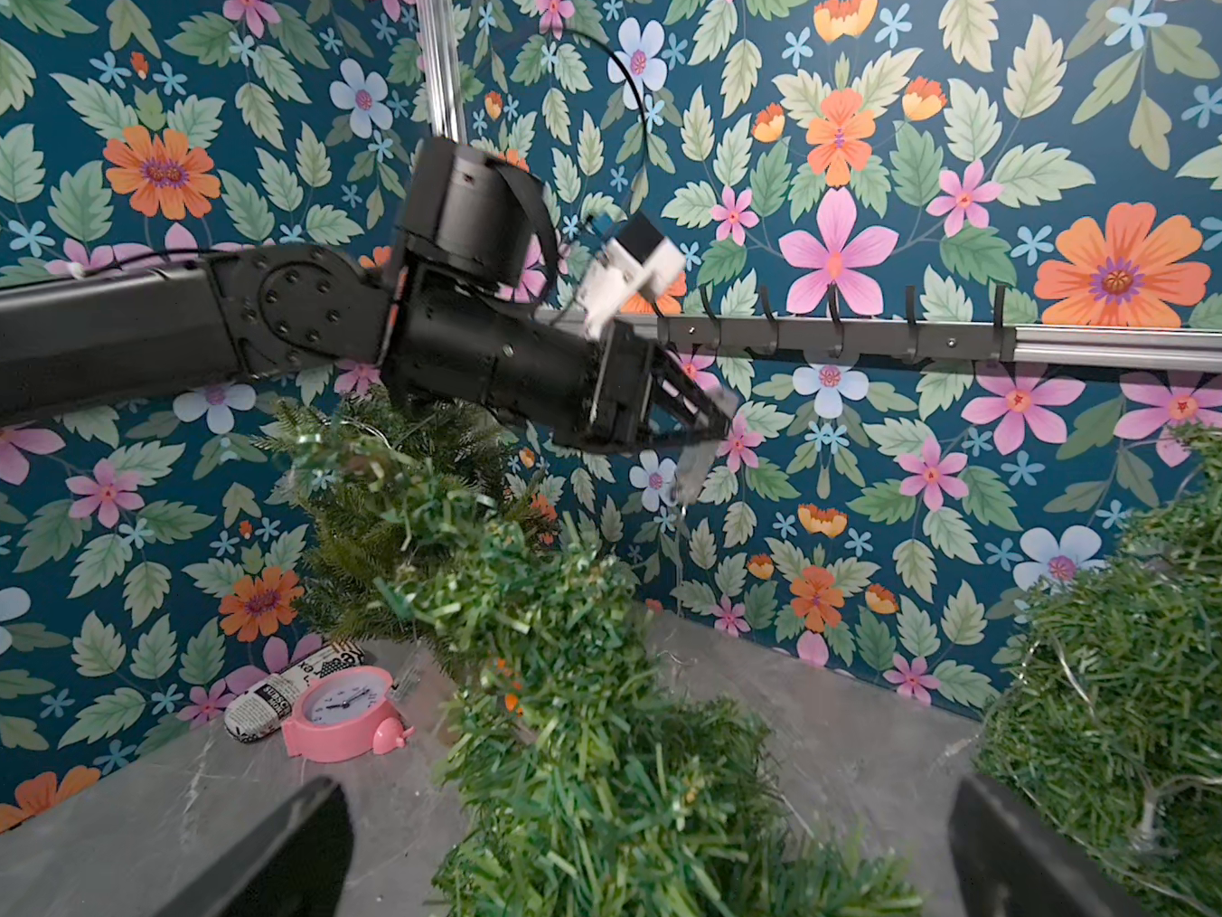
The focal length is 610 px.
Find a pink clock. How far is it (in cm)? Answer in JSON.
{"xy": [344, 719], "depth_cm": 68.3}
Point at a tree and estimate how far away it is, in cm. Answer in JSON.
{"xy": [1188, 727], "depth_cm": 27.5}
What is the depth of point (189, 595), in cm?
75.4
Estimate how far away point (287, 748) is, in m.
0.683
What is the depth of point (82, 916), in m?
0.513
